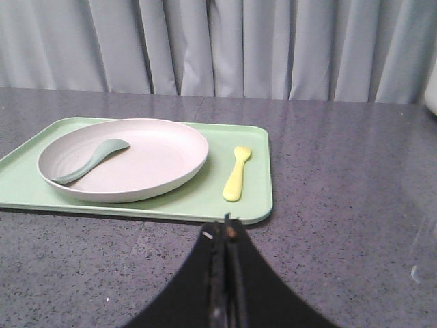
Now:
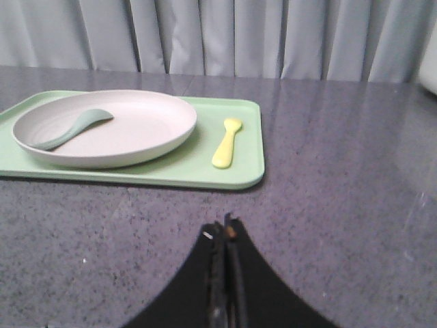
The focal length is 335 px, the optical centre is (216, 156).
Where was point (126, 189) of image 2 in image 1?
[143, 224]
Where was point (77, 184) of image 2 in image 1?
[98, 219]
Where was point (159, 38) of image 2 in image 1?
[171, 62]
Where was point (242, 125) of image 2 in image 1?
[251, 153]
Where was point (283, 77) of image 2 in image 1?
[290, 99]
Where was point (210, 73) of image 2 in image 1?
[220, 94]
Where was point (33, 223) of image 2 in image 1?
[59, 260]
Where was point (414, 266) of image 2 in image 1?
[412, 307]
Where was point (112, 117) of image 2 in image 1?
[128, 147]
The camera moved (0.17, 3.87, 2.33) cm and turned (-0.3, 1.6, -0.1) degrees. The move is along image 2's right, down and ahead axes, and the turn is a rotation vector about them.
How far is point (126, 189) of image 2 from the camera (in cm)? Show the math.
Same point in image 1: (143, 224)
Lens distortion: small
Without the rotation = (143, 224) rotated by (0.3, -1.6, 0.1) degrees = (133, 222)
Parallax in y = 222 - 189 = 33 px
Pixels from centre = 222 - 156 = 66 px
Depth = (focal length * move down - pixels from centre * move ahead) / parallax = (335 * 3.87 - 66 * 2.33) / 33 = (1296.45 - 153.78) / 33 = 1142.67 / 33 = 34.6 cm
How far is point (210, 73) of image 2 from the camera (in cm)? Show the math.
Same point in image 1: (220, 94)
Lens distortion: small
Without the rotation = (220, 94) rotated by (0.3, -1.6, 0.1) degrees = (211, 92)
Parallax in y = 92 - 73 = 19 px
Pixels from centre = 92 - 156 = -64 px
Depth = (focal length * move down - pixels from centre * move ahead) / parallax = (335 * 3.87 - (-64) * 2.33) / 19 = (1296.45 - (-149.12)) / 19 = 1445.57 / 19 = 76.1 cm
